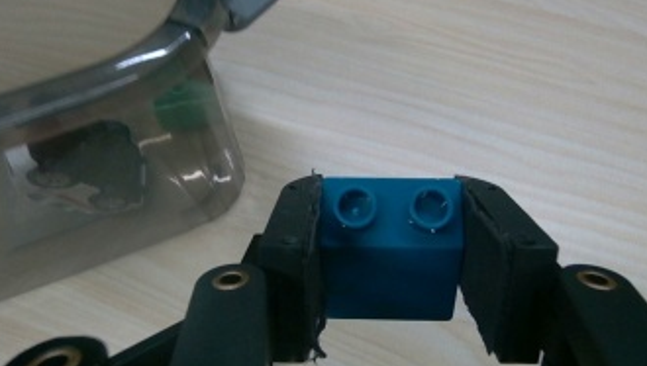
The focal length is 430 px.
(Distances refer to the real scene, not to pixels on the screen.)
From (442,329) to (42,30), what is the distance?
31.6cm

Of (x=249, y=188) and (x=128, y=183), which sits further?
(x=249, y=188)

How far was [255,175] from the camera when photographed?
238 millimetres

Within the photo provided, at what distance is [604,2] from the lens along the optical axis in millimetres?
279

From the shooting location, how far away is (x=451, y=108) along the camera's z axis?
248 millimetres

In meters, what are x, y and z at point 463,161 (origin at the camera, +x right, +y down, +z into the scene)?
(0.078, -0.012, 0.232)

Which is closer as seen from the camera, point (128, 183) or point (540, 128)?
point (128, 183)

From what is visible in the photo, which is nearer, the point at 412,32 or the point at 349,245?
the point at 349,245

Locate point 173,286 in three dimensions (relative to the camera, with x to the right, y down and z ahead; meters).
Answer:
(-0.073, 0.051, 0.214)

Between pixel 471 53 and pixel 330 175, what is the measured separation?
0.124 meters

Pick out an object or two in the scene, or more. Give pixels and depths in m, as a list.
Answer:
- tabletop [565, 73]: 0.254 m
- blue brick [389, 245]: 0.088 m

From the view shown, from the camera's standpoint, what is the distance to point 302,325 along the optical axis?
7.5 centimetres

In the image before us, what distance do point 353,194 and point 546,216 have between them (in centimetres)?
16.3

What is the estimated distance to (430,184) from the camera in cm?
9.2

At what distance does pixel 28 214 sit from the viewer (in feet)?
0.766

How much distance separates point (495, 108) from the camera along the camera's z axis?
0.246 m

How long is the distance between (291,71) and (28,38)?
181mm

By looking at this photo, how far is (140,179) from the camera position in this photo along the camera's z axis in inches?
8.78
